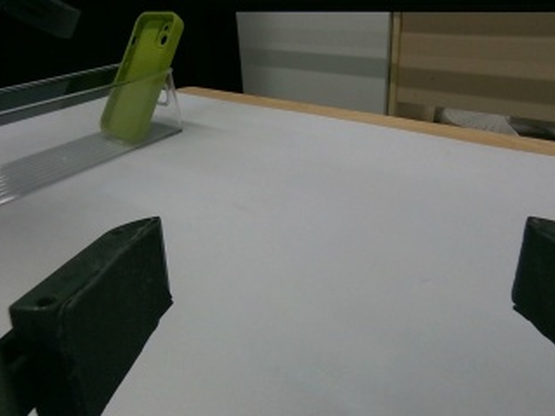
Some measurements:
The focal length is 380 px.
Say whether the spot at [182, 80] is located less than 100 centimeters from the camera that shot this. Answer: no
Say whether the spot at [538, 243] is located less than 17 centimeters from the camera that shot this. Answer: yes
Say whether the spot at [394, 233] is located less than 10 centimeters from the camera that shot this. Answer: no
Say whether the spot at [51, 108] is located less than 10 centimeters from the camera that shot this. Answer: no
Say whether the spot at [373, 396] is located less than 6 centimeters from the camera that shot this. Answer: no
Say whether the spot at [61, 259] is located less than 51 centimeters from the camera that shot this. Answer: yes
